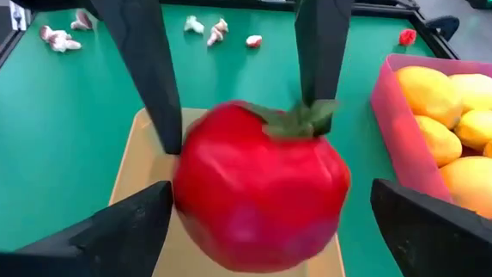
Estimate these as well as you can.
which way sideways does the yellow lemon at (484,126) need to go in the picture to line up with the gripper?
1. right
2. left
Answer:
2
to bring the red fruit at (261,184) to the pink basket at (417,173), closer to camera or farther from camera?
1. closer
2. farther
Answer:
2
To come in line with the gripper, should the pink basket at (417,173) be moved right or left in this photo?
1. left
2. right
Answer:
1
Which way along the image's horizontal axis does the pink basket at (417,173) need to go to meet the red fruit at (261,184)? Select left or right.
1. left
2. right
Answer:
1
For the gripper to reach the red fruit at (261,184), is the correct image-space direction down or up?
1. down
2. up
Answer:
2
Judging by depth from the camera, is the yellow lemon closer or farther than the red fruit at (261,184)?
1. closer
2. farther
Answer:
2
